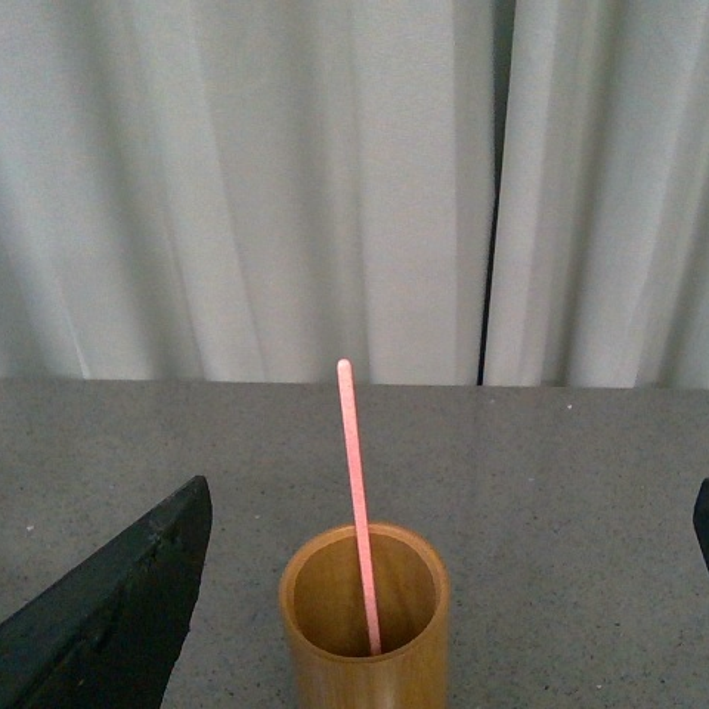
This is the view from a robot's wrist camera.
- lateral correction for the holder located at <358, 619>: Left
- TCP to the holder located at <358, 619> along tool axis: 13.6 cm
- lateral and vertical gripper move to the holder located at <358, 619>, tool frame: Left 2.8 cm, down 22.0 cm
